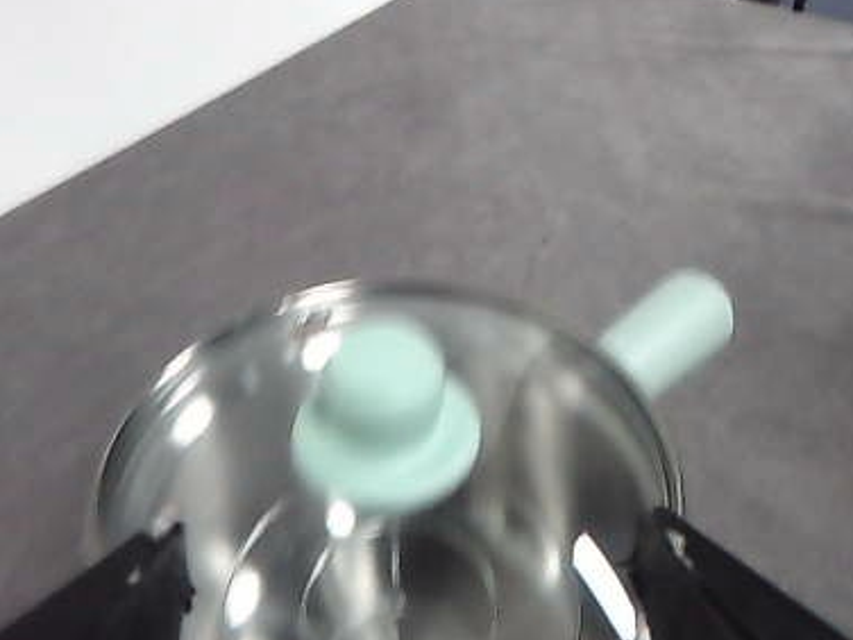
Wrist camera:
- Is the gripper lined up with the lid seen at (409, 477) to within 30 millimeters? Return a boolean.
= False
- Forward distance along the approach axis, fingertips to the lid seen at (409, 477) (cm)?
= 12.0
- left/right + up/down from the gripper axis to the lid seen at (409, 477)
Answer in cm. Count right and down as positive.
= [-0.2, 6.1]
